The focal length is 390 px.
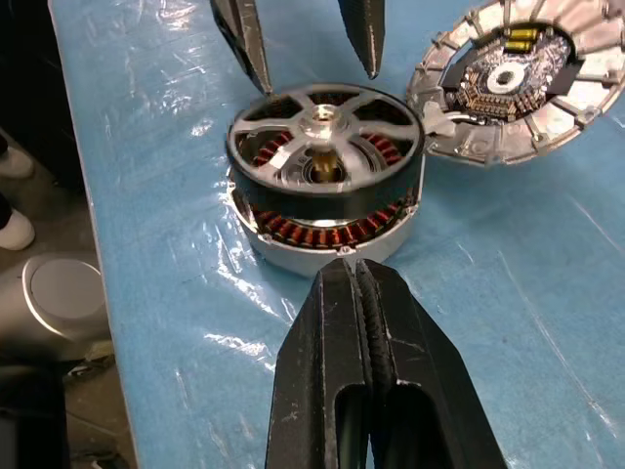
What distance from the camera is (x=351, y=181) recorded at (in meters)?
0.16

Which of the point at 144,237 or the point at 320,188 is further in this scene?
the point at 144,237

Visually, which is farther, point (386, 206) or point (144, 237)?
point (144, 237)

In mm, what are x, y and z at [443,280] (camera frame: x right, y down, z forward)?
(67, 23, 192)

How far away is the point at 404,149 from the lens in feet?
0.57

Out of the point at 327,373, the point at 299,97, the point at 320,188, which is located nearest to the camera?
the point at 327,373

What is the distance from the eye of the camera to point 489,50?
0.19 m

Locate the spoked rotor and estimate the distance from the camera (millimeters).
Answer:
[326,132], 173 millimeters

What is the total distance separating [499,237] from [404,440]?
166mm

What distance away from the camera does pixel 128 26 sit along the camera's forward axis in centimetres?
32.6

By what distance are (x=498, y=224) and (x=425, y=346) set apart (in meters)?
0.16

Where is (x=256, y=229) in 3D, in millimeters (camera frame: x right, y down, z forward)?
(-24, -2, 174)

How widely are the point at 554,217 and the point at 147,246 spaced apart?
0.22 metres

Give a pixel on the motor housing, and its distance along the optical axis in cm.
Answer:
(292,244), 17.0 cm

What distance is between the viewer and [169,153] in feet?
0.82

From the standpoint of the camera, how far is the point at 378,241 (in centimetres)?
17.0

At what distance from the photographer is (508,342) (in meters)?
0.18

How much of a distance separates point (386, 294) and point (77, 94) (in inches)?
12.06

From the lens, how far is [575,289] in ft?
0.61
